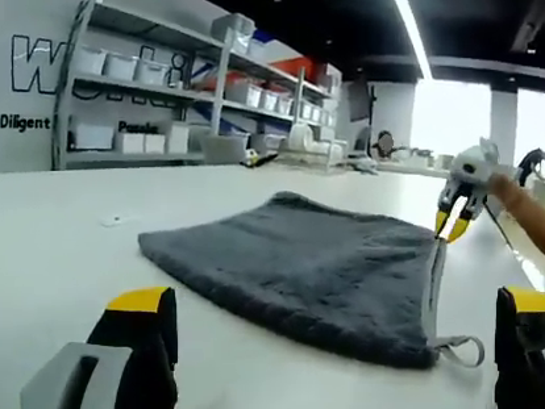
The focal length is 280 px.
Q1. Is the spot at pixel 453,130 located more distant from the camera compared to the spot at pixel 165,271?
(A) No
(B) Yes
A1. (B) Yes

Q2. Need depth of the spot at pixel 454,101 from the camera.
(A) 1093.6 centimeters
(B) 462.9 centimeters
(C) 711.5 centimeters
(D) 1680.9 centimeters
A2. (B) 462.9 centimeters

Q3. Which is the more distant of the spot at pixel 403,270 and the spot at pixel 450,12?
(A) the spot at pixel 403,270
(B) the spot at pixel 450,12
A3. (B) the spot at pixel 450,12

Q4. Depth of the spot at pixel 487,383 from the viewer?
(A) 4.9 centimeters
(B) 11.7 centimeters
(C) 7.6 centimeters
A4. (B) 11.7 centimeters

Q5. For this image, is the spot at pixel 363,192 less than 37 centimeters away from the camera?
(A) Yes
(B) No
A5. (B) No

Q6. Roughly how far is the spot at pixel 453,130 from the spot at pixel 450,12 in the actual scene?
(A) 77.9 centimeters
(B) 146.7 centimeters
(C) 520.8 centimeters
(D) 276.4 centimeters
A6. (D) 276.4 centimeters

